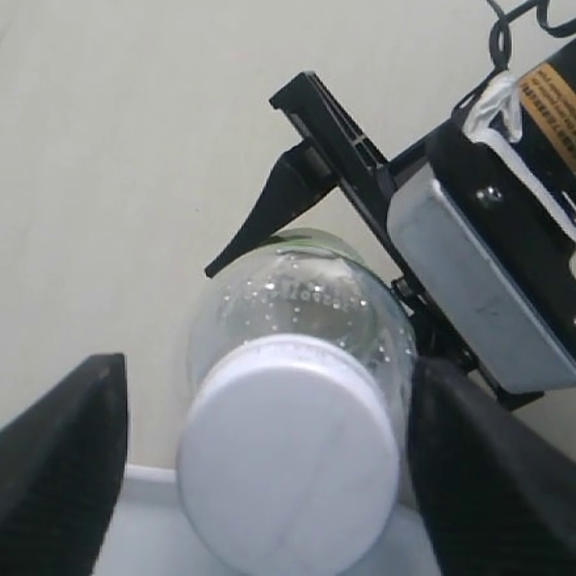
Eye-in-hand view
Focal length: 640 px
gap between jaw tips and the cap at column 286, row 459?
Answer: That's about 0.010 m.
